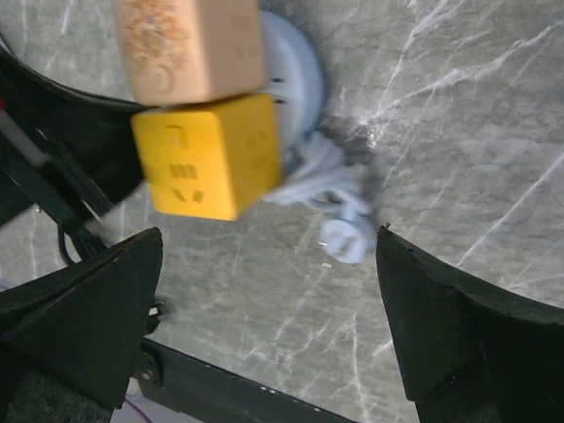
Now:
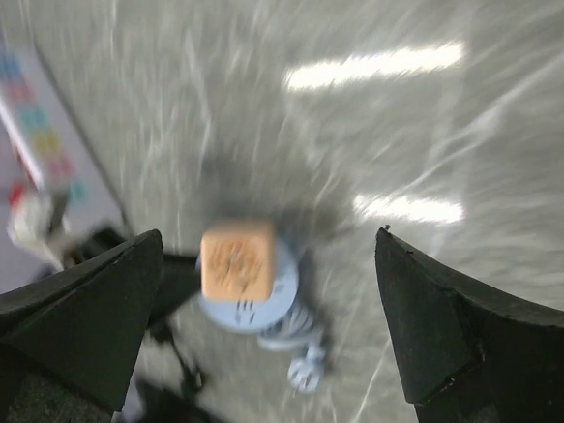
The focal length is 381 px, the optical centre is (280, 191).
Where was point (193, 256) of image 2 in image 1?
hidden
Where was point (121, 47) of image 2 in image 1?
out of view
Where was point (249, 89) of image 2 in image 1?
out of view
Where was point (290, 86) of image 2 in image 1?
out of view
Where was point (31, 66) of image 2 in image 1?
out of view
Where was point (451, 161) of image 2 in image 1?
out of view
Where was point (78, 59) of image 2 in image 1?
out of view
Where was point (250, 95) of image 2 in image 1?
out of view
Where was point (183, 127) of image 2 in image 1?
out of view
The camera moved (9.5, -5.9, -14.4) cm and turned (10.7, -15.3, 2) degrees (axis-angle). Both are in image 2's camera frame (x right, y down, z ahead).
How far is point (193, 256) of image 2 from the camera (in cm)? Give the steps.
Same point in image 1: hidden, so can't triangulate
Depth by eye ≈ 39.1 cm
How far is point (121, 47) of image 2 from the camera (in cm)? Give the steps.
Same point in image 1: out of view, so can't triangulate
Depth by eye ≈ 45.6 cm
